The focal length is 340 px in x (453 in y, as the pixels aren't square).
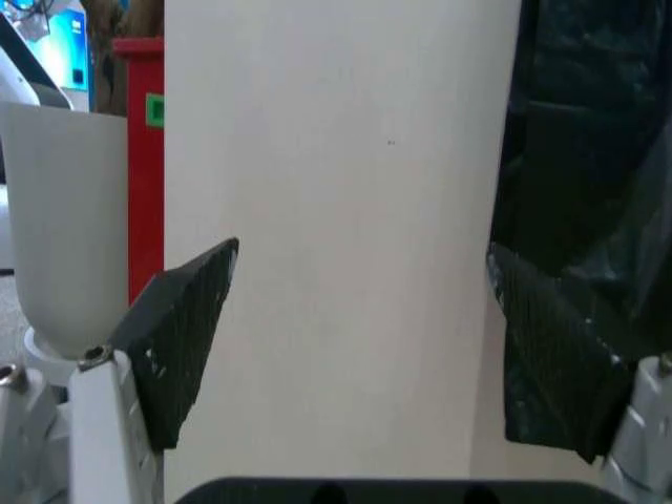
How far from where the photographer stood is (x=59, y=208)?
636mm

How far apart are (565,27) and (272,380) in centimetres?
42.0

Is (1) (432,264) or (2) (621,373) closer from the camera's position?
(2) (621,373)

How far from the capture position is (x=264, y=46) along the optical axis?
0.379 metres

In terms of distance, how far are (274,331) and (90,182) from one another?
47.1 cm

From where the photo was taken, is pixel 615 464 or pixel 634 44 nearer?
pixel 615 464

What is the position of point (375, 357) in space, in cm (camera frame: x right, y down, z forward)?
(5.0, 9.3, 40.8)

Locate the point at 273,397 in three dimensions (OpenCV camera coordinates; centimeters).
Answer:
(-7.7, 13.8, 43.6)

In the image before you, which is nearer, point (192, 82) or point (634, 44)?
point (634, 44)

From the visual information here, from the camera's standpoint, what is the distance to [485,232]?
14.51 inches

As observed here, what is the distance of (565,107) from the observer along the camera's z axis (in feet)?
1.033

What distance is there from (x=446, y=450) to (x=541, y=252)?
0.206m

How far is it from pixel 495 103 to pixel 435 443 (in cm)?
29.9

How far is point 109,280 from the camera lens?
681 mm

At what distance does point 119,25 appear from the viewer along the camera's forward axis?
2.399 feet

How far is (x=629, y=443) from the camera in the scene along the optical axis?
7.7 centimetres

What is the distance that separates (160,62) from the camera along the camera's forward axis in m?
0.547

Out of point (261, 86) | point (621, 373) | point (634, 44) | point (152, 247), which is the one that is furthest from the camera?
point (152, 247)

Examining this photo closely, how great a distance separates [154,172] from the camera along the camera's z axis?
579 mm

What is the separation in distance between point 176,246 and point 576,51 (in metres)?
0.456

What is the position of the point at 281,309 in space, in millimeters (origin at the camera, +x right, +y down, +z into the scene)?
(-63, 51, 418)

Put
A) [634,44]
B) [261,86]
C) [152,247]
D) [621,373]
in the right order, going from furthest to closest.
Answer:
1. [152,247]
2. [261,86]
3. [634,44]
4. [621,373]

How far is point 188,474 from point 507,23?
0.568 meters
